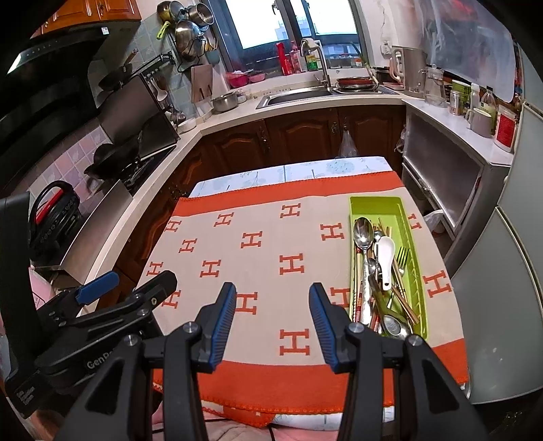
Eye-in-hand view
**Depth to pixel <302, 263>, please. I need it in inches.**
15.3 inches

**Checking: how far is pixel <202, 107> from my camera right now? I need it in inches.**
43.2 inches

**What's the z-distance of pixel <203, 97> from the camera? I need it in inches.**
40.2 inches

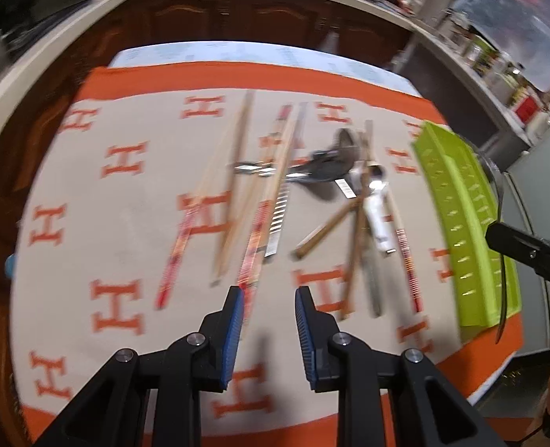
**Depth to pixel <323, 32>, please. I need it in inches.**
29.1 inches

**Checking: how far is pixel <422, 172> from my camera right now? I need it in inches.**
12.3 inches

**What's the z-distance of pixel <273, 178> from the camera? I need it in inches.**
9.6 inches

